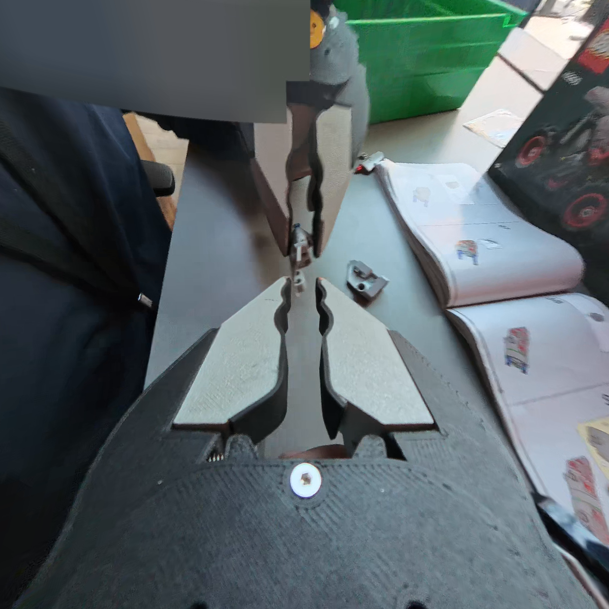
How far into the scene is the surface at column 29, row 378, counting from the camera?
roughly 153 millimetres

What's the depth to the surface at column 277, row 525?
roughly 44 millimetres

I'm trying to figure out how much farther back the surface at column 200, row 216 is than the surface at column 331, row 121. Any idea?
roughly 72 millimetres

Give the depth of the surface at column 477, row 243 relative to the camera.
roughly 228 millimetres

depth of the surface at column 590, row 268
roughly 233 millimetres

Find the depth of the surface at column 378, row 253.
roughly 238 millimetres

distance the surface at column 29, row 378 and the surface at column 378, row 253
roughly 265 millimetres

